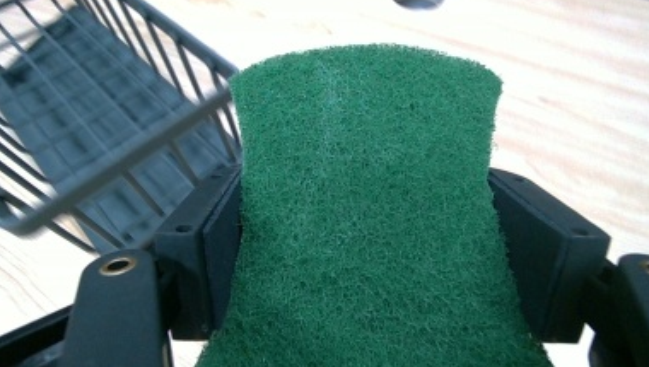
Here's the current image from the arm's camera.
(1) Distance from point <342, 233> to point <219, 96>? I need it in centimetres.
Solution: Approximately 8.5 cm
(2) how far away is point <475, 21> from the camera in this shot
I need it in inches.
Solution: Approximately 12.6 in
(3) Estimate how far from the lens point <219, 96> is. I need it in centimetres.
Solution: Approximately 13.7 cm
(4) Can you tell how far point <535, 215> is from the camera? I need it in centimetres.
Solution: Approximately 7.1 cm
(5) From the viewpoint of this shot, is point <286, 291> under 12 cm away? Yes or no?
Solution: Yes
